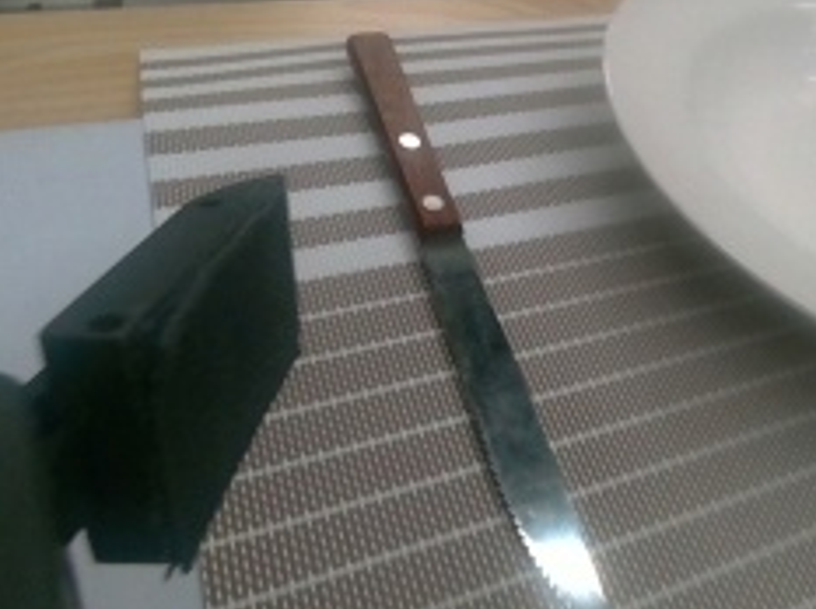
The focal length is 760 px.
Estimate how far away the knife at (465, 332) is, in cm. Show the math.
Real size: about 1.5 cm
Edges: (446, 340), (498, 320)
Apparent size = sqrt((498 - 446)^2 + (340 - 320)^2) = 56 px
Distance = focal length * real size / apparent size = 760 * 1.5 / 56 = 20.4 cm
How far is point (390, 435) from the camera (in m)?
0.18
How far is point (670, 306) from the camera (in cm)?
21.7
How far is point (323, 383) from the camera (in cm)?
18.3
